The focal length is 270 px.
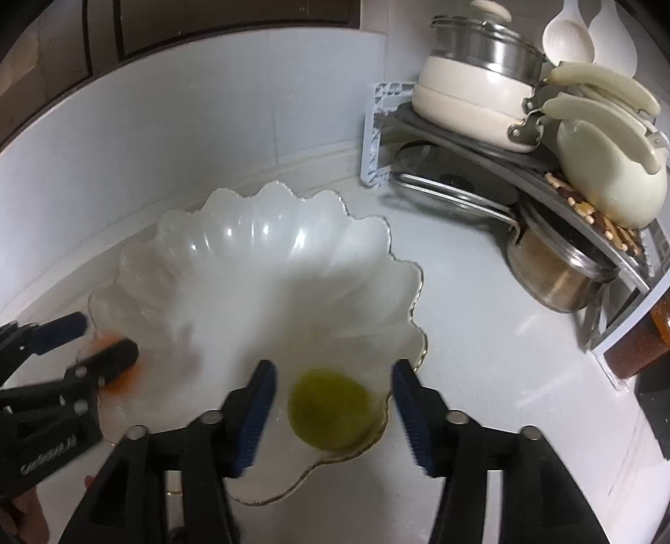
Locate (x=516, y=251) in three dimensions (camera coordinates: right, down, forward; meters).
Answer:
(0.220, -0.029, 0.277)

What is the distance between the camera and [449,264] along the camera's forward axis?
297mm

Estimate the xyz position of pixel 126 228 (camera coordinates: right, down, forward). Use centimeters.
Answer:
(-26.5, -6.2, 26.9)

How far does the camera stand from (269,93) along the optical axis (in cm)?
27.9

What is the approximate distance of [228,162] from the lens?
314 mm

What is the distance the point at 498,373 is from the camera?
8.08 inches

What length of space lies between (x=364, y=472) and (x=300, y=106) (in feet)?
1.331

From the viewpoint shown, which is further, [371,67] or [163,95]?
[371,67]

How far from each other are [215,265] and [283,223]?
8.5 cm

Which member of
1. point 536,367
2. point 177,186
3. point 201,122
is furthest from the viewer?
point 177,186

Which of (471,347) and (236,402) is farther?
(471,347)

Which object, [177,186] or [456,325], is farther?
[177,186]

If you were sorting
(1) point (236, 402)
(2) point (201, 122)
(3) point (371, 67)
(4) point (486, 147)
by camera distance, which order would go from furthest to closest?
(3) point (371, 67)
(2) point (201, 122)
(4) point (486, 147)
(1) point (236, 402)

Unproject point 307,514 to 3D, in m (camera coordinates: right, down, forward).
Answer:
(-0.020, 0.168, 0.132)

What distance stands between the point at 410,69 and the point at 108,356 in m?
0.512

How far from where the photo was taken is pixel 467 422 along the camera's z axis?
0.062 meters

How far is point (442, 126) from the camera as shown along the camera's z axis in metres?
0.255

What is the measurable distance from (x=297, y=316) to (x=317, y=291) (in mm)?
31

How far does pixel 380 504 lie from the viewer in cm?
13.7

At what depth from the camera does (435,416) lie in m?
0.067

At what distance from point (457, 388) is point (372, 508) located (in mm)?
122

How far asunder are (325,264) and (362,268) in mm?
42

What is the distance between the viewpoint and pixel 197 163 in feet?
0.946
